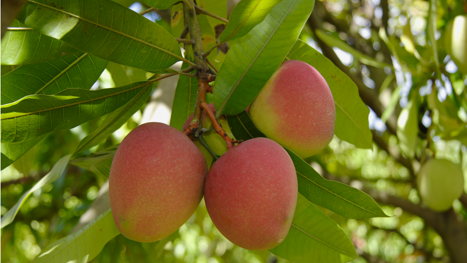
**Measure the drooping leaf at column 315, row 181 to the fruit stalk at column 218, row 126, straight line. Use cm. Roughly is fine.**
The distance is about 10 centimeters.

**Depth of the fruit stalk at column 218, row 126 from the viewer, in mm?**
I'd say 448 millimeters.

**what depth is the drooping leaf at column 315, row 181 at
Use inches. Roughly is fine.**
Depth: 18 inches.

